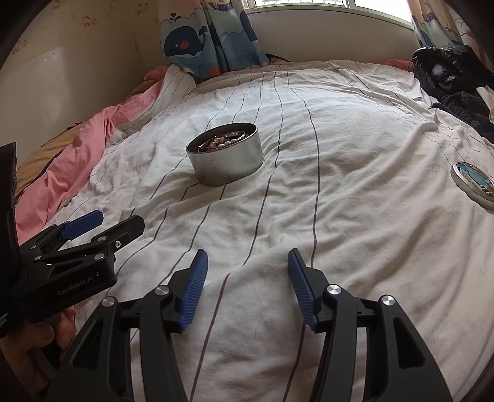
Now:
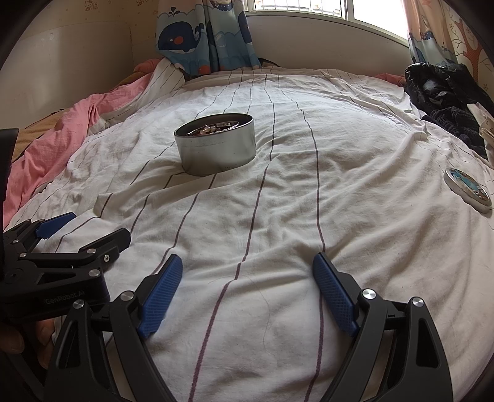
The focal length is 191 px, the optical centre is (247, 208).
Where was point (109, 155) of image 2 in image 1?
[129, 168]
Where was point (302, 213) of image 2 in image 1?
[300, 219]
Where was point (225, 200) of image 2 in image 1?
[233, 210]
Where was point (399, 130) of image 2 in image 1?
[407, 122]
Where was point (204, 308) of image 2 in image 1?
[209, 302]
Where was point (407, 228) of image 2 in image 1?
[399, 234]
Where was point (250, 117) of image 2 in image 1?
[254, 127]
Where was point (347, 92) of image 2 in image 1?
[357, 83]
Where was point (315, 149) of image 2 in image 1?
[317, 154]
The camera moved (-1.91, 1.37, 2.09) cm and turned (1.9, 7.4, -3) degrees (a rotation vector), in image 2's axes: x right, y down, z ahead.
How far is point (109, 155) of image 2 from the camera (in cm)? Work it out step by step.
Match in image 1: (129, 168)
Lens distortion: too large to triangulate
Depth: about 26.8 cm
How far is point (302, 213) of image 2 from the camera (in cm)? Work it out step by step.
Match in image 1: (300, 219)
Lens distortion: small
With the camera's turn undone = (300, 219) rotated by (-1.9, -7.4, 3) degrees = (274, 227)
Parallax in x = 274 - 302 = -28 px
Pixels from centre = 274 - 247 = 27 px
Depth = (focal length * move right - pixels from centre * move ahead) / parallax = (191 * (-1.91) - 27 * 2.09) / (-28) = (-364.81 - 56.43) / (-28) = -421.24 / (-28) = 15.0 cm
